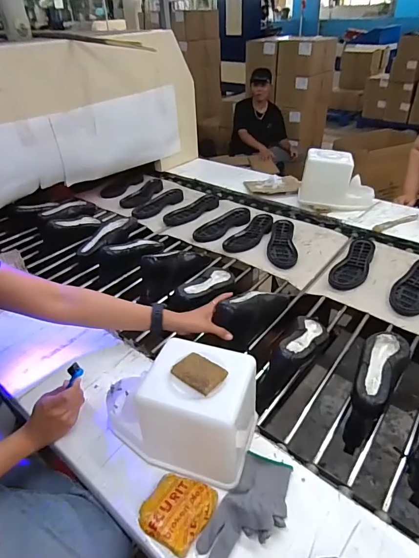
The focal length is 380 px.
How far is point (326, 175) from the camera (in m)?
1.270
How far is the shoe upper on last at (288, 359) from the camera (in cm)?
76.9
